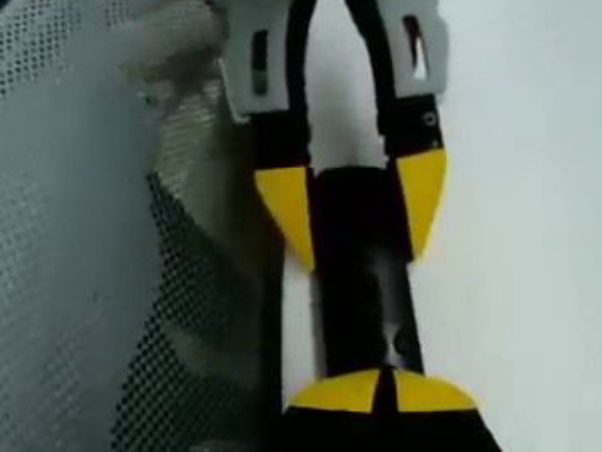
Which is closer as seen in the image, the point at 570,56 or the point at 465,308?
the point at 465,308

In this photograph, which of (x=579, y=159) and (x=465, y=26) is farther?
(x=465, y=26)

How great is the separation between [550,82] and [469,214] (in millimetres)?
138

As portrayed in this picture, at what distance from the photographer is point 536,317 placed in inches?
5.26

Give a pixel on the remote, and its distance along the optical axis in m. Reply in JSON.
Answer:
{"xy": [354, 303], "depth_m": 0.135}

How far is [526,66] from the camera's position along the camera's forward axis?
8.08 inches

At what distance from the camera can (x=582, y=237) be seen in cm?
14.4

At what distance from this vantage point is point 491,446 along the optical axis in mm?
58

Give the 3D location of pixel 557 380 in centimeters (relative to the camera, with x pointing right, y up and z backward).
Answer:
(10.8, -7.2, -11.8)

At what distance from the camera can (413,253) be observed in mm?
147

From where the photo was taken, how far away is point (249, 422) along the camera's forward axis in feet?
0.478

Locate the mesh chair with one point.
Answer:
[24, 270]

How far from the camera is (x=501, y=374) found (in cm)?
12.7

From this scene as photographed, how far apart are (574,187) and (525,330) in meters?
0.091

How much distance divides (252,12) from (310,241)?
0.094 m

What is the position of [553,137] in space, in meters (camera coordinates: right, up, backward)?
(0.152, 0.053, -0.174)

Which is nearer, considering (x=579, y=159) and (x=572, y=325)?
(x=572, y=325)

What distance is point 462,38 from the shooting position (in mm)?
228

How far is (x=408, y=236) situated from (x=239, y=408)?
11.0 cm
